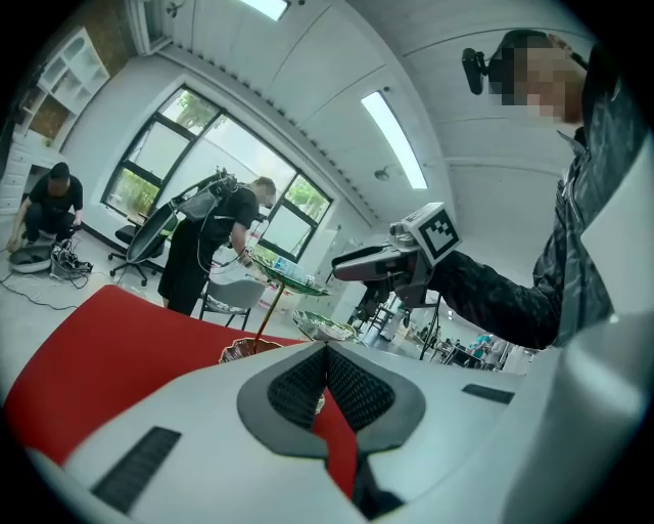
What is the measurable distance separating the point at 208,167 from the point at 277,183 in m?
1.192

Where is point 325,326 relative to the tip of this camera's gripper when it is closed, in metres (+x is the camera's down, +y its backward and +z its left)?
(0.104, -0.257, 0.011)

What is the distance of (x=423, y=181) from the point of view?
58.83 inches

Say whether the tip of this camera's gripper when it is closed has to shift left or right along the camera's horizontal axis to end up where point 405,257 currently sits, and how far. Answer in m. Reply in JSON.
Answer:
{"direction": "right", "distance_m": 0.104}

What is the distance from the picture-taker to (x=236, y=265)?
194.7 centimetres

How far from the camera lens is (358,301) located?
3380 mm

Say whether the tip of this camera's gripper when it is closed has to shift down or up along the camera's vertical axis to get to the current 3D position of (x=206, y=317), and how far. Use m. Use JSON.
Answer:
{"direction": "down", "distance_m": 0.579}

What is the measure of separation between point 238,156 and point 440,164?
2.898 meters

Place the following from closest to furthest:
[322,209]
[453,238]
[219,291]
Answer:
[453,238]
[219,291]
[322,209]

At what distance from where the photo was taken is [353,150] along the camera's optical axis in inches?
81.02

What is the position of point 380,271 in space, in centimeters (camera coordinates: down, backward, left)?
(1.2, -22.0, -8.0)

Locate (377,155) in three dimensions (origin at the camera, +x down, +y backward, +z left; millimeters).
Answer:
(-1576, -1914, -739)

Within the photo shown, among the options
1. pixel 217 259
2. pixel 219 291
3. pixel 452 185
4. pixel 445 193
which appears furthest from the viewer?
pixel 217 259

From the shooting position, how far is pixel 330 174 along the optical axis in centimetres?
261.3

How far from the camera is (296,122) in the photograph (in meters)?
1.904

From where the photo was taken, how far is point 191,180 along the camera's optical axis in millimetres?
1748

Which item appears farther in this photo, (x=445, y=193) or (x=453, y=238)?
(x=445, y=193)

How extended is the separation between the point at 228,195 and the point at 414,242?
41.36 inches

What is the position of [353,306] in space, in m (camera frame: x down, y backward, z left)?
(0.953, -3.333, -0.586)

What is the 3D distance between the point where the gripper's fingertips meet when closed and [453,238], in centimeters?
20.4

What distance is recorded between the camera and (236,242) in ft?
3.068

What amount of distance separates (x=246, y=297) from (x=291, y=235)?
2.000 metres

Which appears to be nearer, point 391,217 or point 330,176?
point 330,176

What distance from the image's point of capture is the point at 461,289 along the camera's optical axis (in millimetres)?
192

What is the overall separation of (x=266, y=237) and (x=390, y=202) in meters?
2.481

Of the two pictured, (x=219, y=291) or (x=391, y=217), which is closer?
(x=219, y=291)

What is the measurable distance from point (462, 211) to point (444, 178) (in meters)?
0.881
